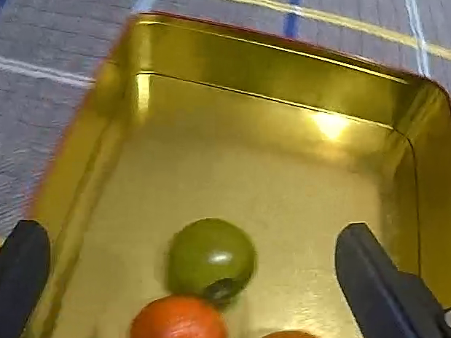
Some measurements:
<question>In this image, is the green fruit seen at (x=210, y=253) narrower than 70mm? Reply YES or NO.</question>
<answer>YES</answer>
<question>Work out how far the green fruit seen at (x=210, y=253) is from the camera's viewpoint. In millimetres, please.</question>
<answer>165</answer>
